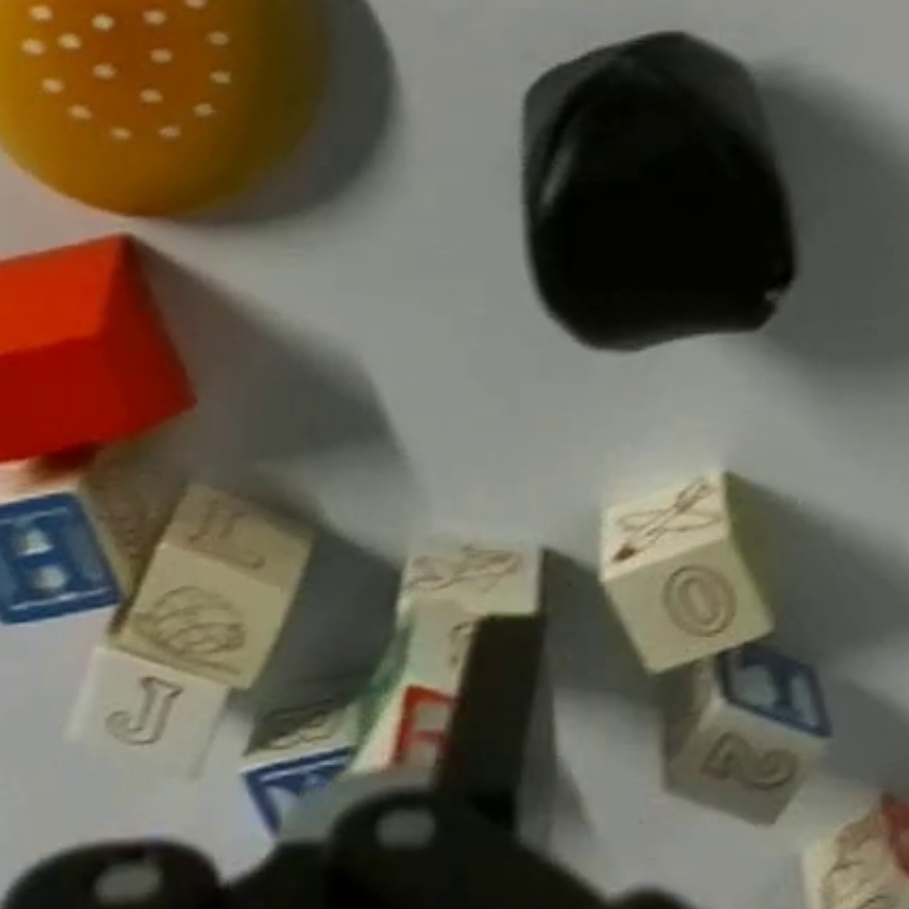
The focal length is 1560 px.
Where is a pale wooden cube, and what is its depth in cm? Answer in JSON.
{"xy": [207, 619], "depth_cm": 33.8}
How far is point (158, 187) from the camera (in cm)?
30.6
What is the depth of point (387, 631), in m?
0.378
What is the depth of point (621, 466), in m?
0.359
